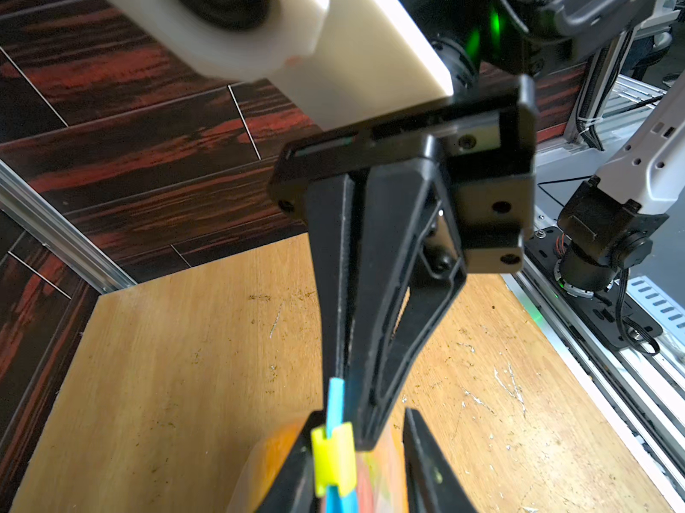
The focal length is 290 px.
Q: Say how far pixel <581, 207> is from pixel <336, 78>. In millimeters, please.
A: 363 mm.
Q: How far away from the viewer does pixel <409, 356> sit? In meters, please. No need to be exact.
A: 0.10 m.
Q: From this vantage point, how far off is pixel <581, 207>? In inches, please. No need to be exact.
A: 13 in.
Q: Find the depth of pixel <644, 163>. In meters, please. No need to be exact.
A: 0.26 m.
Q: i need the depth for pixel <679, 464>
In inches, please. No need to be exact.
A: 10 in.
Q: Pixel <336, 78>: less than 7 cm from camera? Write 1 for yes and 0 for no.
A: 0
